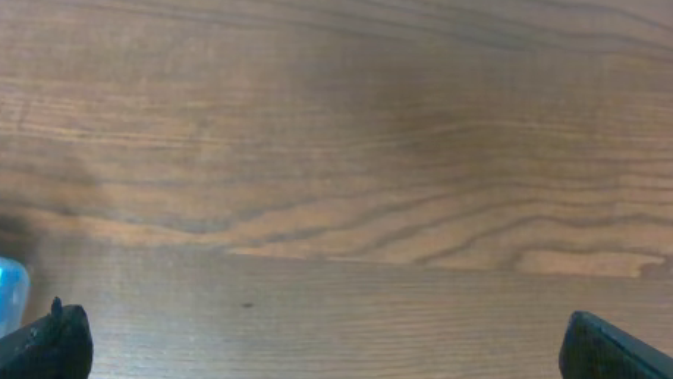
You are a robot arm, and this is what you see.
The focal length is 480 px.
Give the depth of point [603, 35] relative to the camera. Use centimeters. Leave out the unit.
42.8
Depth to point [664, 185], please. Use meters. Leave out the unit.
0.399
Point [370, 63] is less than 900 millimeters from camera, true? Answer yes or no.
Yes
